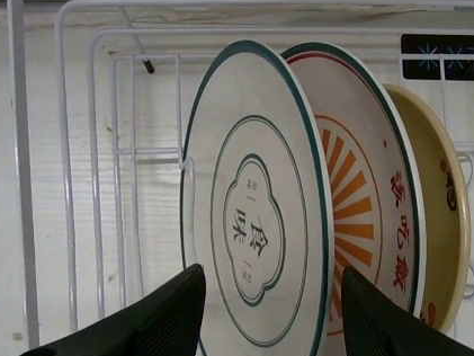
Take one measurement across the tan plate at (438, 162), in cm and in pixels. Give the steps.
Actual span ≈ 9.8 cm
Edges: (419, 99), (454, 319)
Span in the image = √((454 − 419)² + (319 − 99)²) = 223 px
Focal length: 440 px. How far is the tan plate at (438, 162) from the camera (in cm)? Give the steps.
Depth = focal length × actual span / span in the image = 440 × 9.8 / 223 = 19.3 cm
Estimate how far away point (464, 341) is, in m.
0.332
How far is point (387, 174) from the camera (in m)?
0.174
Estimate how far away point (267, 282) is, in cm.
20.7
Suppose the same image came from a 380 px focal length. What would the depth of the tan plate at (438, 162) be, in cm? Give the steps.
Depth = focal length × actual span / span in the image = 380 × 9.8 / 223 = 16.7 cm
